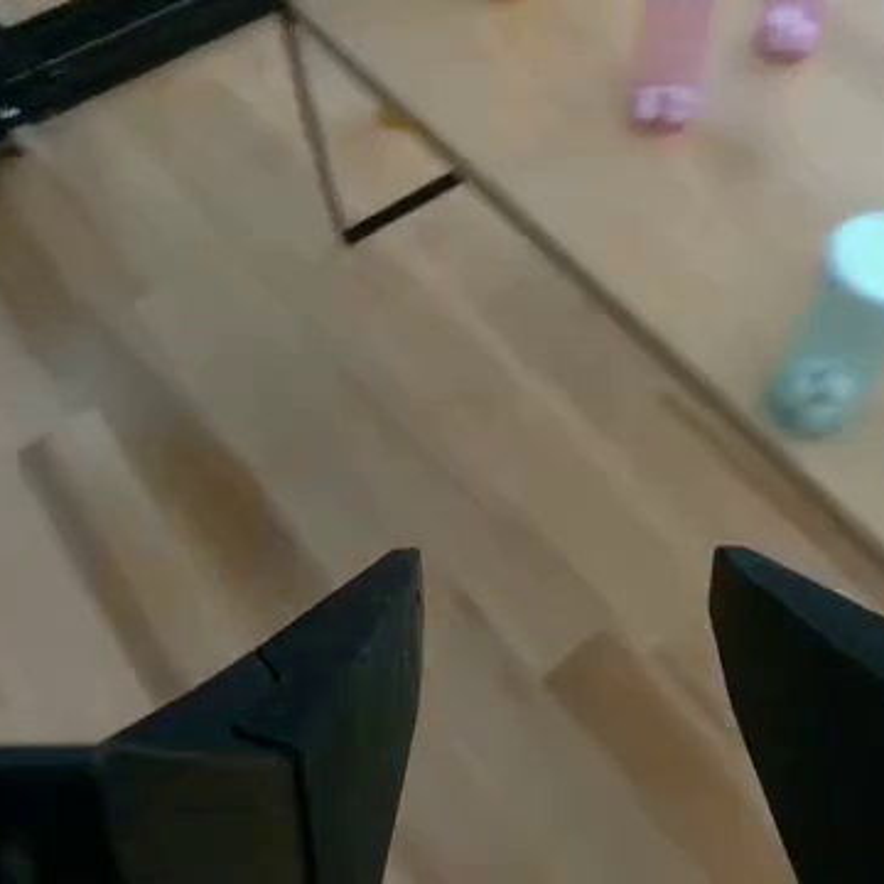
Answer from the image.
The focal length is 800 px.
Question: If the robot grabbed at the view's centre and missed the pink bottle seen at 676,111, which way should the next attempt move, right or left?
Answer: Right.

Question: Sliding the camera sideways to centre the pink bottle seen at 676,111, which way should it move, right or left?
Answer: Right.

